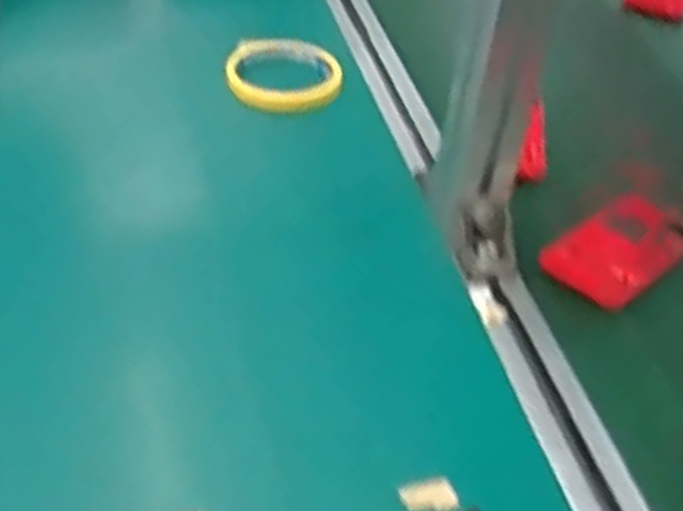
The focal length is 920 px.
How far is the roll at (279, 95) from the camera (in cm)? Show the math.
Edge pixels: (224, 76), (343, 76)
Actual span ≈ 9.7 cm
Span in pixels = 343 - 224 = 119 px
Depth = focal length * actual span / span in pixels = 920 * 9.7 / 119 = 75.0 cm
